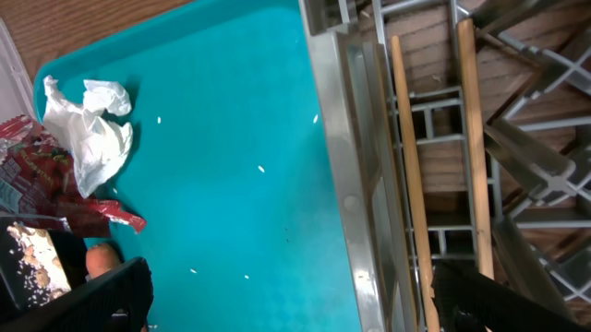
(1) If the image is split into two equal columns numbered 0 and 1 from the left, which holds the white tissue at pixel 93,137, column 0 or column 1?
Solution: Column 0.
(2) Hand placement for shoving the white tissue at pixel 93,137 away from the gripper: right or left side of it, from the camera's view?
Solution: Right.
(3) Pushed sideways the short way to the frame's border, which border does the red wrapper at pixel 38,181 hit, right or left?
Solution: Left.
